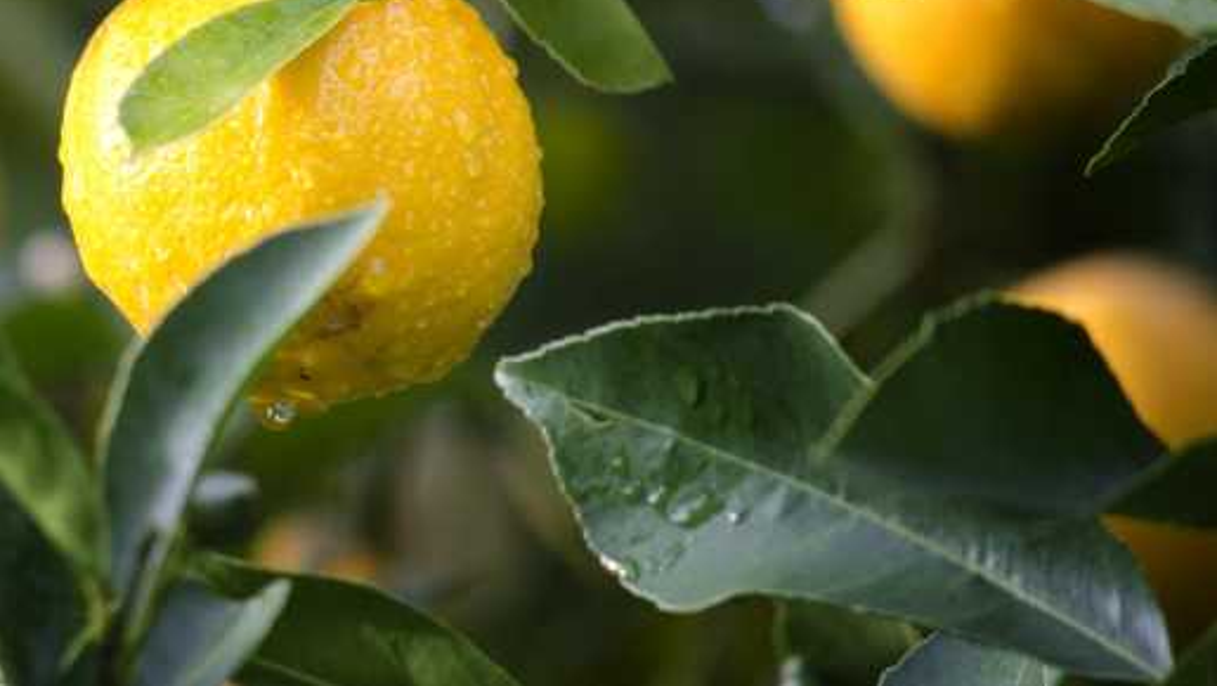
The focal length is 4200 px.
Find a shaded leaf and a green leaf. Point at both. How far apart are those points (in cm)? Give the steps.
Shaded leaf: at (792, 507), depth ~ 55.1 cm
Green leaf: at (206, 379), depth ~ 52.5 cm
Offset across the image ~ 7.8 cm
Depth offset = 55.1 - 52.5 = 2.6 cm
Distance = sqrt(offset across the image**2 + depth offset**2) = sqrt(7.8**2 + 2.6**2) = 8.2 cm
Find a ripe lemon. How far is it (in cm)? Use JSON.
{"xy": [315, 162], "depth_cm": 56.5}
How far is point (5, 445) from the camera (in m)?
0.53
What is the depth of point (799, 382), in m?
0.56
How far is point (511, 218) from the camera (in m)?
0.58
